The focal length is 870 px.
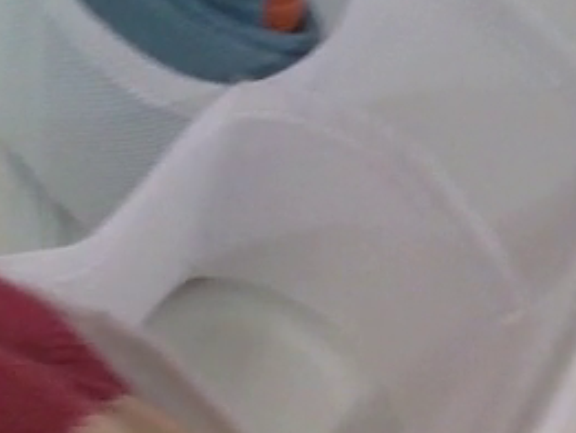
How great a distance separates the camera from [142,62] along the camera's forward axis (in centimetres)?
18.3

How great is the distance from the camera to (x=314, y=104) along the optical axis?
0.19m

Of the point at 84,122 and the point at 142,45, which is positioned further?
the point at 84,122

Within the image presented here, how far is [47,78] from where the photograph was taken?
21.0cm

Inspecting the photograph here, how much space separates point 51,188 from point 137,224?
90 mm

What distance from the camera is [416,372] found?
0.800ft

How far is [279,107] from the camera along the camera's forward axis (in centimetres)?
18.0

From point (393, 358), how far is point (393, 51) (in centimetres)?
8.3

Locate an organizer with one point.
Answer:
(510, 138)

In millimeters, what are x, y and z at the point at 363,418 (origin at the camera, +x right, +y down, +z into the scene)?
(21, 57, 243)

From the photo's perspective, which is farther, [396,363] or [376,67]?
[396,363]

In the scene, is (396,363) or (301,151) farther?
(396,363)

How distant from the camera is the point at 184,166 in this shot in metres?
0.17

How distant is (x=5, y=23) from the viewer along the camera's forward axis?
0.689 ft

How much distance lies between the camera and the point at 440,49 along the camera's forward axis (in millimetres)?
235

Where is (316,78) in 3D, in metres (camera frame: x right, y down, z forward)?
(0.006, -0.029, 0.192)

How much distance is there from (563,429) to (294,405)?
3.34 inches

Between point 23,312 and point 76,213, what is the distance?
4.97 inches
